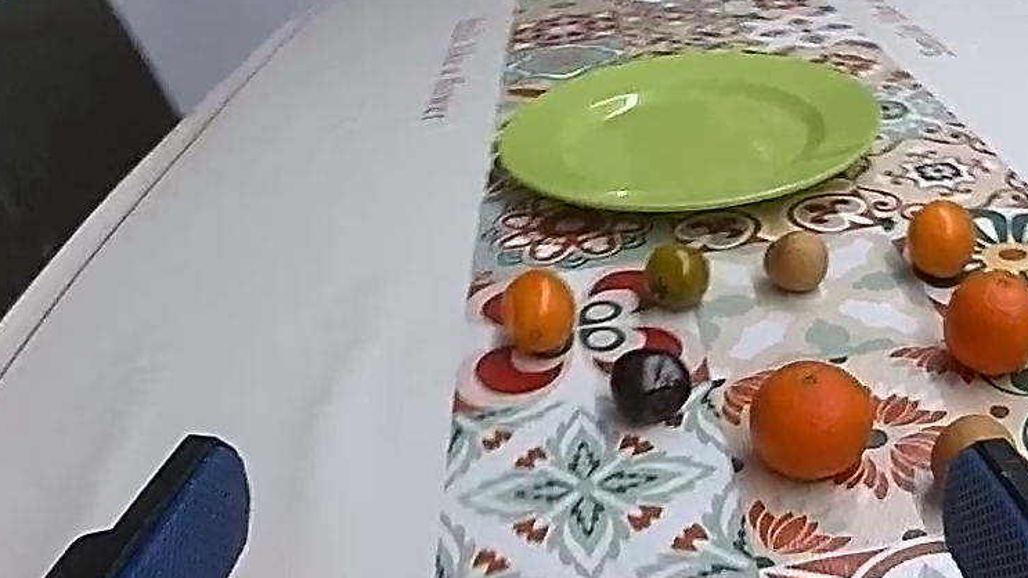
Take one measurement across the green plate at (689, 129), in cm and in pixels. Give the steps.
Physical span ≈ 22.0 cm
Edges: (499, 139), (879, 123)
Span in pixels = sqrt((879 - 499)^2 + (139 - 123)^2) = 380 px
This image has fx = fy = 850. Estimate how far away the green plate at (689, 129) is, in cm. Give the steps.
Distance = focal length * physical span / span in pixels = 850 * 22.0 / 380 = 49.2 cm
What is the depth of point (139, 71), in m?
1.216
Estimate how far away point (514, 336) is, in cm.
33.9
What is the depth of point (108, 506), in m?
0.284
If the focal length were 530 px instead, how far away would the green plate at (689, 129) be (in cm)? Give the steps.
Distance = focal length * physical span / span in pixels = 530 * 22.0 / 380 = 30.7 cm
